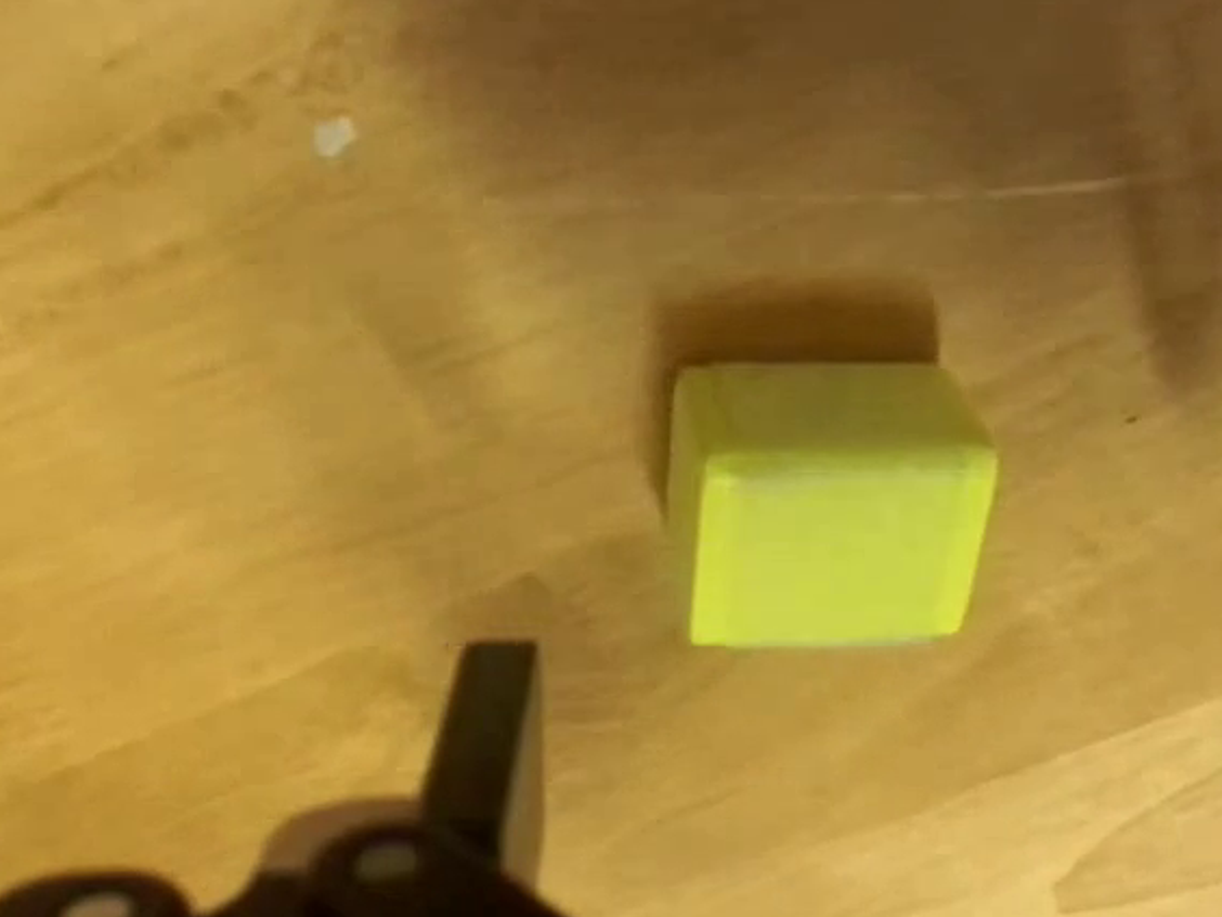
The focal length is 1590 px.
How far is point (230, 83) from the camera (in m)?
0.169
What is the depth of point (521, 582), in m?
0.218
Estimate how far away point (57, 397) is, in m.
0.192
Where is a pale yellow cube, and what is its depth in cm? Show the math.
Pixel: (841, 538)
Opposite edges: (830, 356), (830, 647)
Size in pixels = 647 - 356 = 291 px
True size ≈ 3.6 cm
Distance = focal length × true size / size in pixels = 1590 × 3.6 / 291 = 19.7 cm
